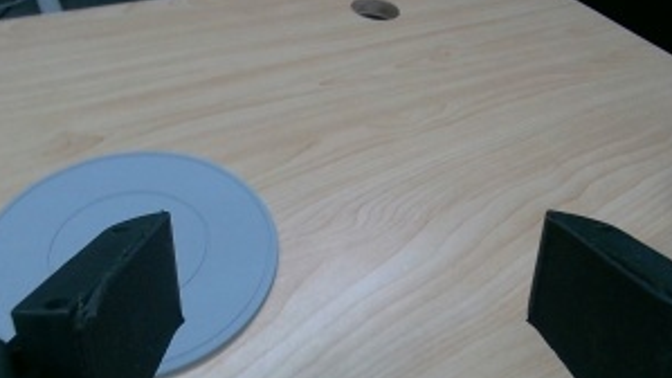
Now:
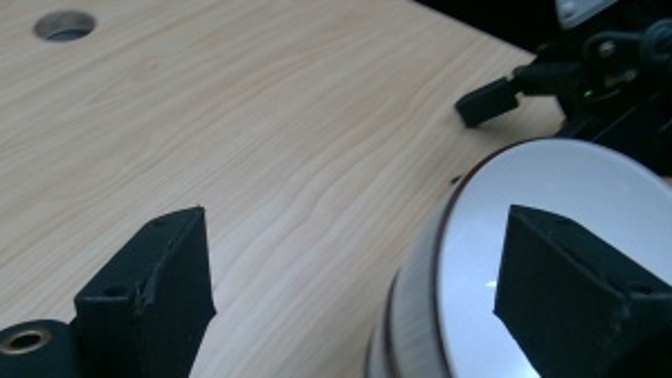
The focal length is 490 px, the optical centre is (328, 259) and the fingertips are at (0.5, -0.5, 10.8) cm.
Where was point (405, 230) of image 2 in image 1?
[667, 230]
